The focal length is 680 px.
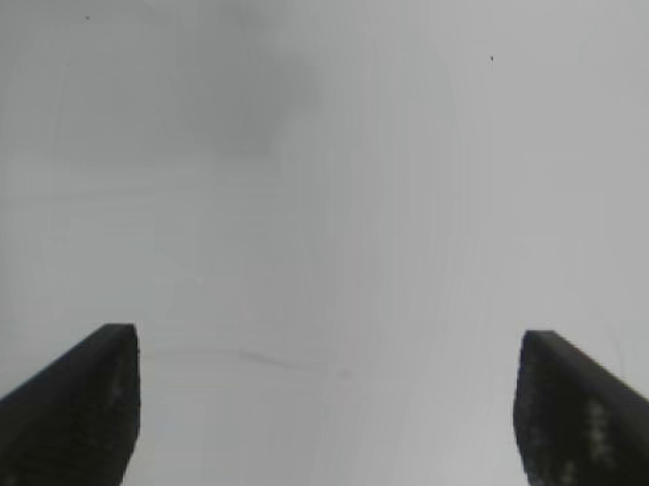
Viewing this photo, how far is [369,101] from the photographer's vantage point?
28.6 centimetres

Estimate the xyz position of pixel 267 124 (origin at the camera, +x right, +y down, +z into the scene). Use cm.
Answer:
(-2.4, -5.1, 28.6)

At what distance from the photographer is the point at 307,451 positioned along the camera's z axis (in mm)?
290

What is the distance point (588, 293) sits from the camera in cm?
28.8

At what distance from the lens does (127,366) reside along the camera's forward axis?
114mm

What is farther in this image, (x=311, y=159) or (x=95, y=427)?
(x=311, y=159)

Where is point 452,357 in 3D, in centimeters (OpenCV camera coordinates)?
(5.4, 4.8, 28.9)

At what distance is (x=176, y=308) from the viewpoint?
28.8cm

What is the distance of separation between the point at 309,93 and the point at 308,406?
0.434 feet

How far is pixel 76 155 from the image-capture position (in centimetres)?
28.7

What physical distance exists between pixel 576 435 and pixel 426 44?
21.8 cm

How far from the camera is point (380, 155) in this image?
0.286 m

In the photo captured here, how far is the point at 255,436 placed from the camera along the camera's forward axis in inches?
11.42

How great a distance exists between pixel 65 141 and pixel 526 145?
196 mm

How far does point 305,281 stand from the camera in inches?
11.33

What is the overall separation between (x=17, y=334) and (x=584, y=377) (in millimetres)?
251

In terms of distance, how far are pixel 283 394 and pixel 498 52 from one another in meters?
0.172

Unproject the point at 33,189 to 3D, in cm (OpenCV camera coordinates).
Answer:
(-12.2, -2.3, 28.7)

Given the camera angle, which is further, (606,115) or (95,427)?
(606,115)

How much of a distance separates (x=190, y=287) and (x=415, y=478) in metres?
0.123
